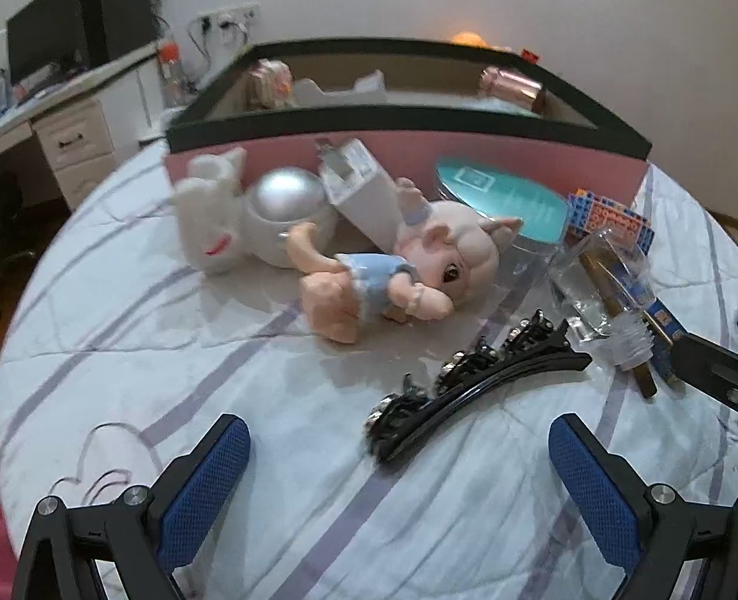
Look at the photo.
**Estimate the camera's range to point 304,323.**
About 5.5 in.

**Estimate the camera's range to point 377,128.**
About 6.1 in.

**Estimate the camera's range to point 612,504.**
About 2.4 in.

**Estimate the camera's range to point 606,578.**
About 2.8 in.

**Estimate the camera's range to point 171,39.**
About 38.6 in.

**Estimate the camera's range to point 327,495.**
About 3.8 in.

